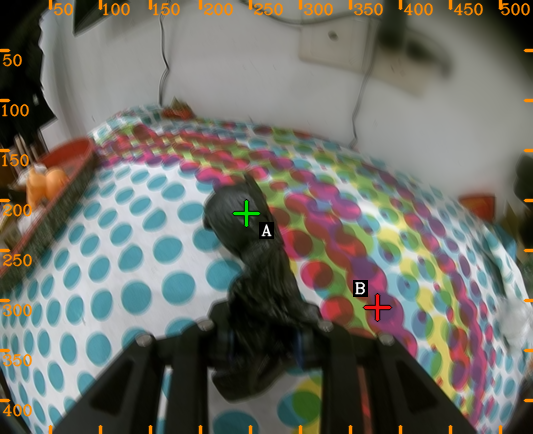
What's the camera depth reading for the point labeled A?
About 0.113 metres from the camera.

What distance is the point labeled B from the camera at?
It's 0.121 metres away.

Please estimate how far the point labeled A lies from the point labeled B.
I'd say 0.110 metres.

